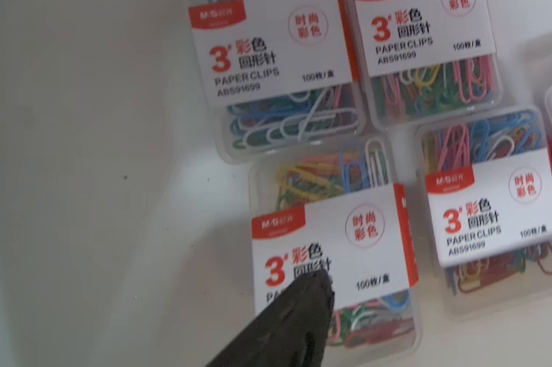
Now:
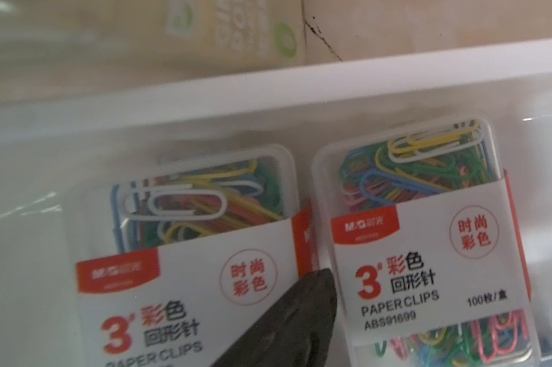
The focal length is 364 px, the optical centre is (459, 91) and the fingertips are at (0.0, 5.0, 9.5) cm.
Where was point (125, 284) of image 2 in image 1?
[223, 24]
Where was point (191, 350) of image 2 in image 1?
[271, 74]
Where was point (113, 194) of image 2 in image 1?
out of view
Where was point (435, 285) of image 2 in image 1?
[430, 33]
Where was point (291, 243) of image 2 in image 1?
[336, 5]
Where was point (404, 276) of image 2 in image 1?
[407, 26]
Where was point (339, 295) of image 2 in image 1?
[358, 38]
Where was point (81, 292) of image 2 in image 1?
[193, 27]
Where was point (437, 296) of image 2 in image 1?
[432, 41]
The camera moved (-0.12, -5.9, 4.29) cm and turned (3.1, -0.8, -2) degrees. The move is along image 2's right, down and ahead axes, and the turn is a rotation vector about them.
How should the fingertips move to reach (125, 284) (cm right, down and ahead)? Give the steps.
Same point in image 1: (223, 24)
Lens distortion: small
With the camera's turn undone = (223, 24) rotated by (-3.1, 0.8, 2) degrees = (234, 37)
Disparity in y = 37 - 284 = -247 px
Pixels from centre = 37 - 91 = -54 px
Depth = (focal length * move down - pixels from centre * move ahead) / disparity = (364 * (-5.9) - (-54) * 4.29) / (-247) = (-2147.6 - (-231.66)) / (-247) = -1915.94 / (-247) = 7.8 cm
Right of the camera ≈ -7.2 cm
Down from the camera ≈ 3.9 cm
From the fingertips = (right, down, depth) - fingertips = (-7.2, 3.9, 7.8) - (0.0, 5.0, 9.5) = (-7.2, -1.1, -1.7) cm
Between the fingers? no
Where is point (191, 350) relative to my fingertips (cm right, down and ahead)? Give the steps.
Same point in image 1: (271, 74)
Lens distortion: small
With the camera's turn undone = (271, 74) rotated by (-3.1, 0.8, 2) degrees = (278, 87)
Disparity in y = 87 - 350 = -263 px
Pixels from centre = 87 - 91 = -4 px
Depth = (focal length * move down - pixels from centre * move ahead) / disparity = (364 * (-5.9) - (-4) * 4.29) / (-263) = (-2147.6 - (-17.16)) / (-263) = -2130.44 / (-263) = 8.1 cm
Right of the camera ≈ -6.0 cm
Down from the camera ≈ 5.4 cm
From the fingertips = (right, down, depth) - fingertips = (-6.0, 5.4, 8.1) - (0.0, 5.0, 9.5) = (-6.0, 0.4, -1.4) cm
Between the fingers? no
